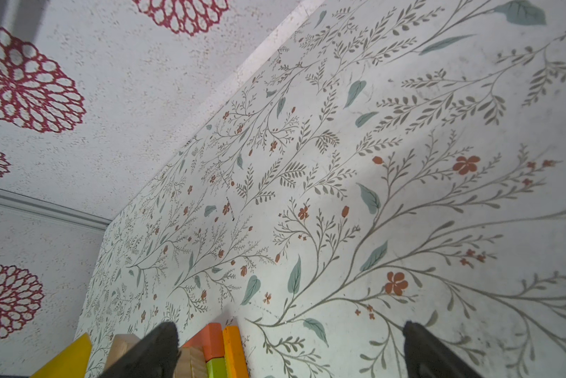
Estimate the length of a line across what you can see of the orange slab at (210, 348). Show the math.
Real size ≈ 3.2 cm
Opposite edges: (198, 332), (218, 357)
Apparent size = √((218 - 198)² + (357 - 332)²) = 32 px
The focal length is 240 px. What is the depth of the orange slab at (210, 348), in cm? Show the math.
Distance from the camera = focal length · real size / apparent size = 240 · 3.2 / 32 = 24.0 cm
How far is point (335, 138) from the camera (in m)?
0.246
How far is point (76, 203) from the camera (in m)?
0.715
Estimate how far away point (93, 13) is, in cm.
37.3
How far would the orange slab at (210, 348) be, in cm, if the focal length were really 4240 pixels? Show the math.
Distance from the camera = focal length · real size / apparent size = 4240 · 3.2 / 32 = 424.0 cm
